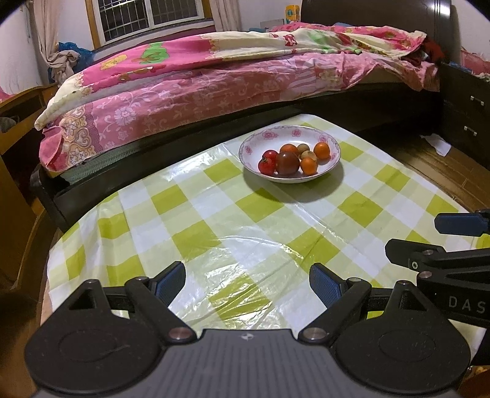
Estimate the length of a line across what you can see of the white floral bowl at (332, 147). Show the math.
True size ≈ 17.9 cm
Opposite edges: (238, 154), (340, 154)
Apparent size = 340 − 238 = 102 px
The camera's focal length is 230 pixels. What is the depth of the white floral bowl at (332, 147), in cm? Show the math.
Distance from the camera = focal length × true size ÷ apparent size = 230 × 17.9 ÷ 102 = 40.4 cm
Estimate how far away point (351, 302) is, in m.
0.073
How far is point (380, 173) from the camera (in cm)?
35.6
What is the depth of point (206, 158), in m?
0.444
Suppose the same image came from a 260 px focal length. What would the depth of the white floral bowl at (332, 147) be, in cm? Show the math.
Distance from the camera = focal length × true size ÷ apparent size = 260 × 17.9 ÷ 102 = 45.6 cm
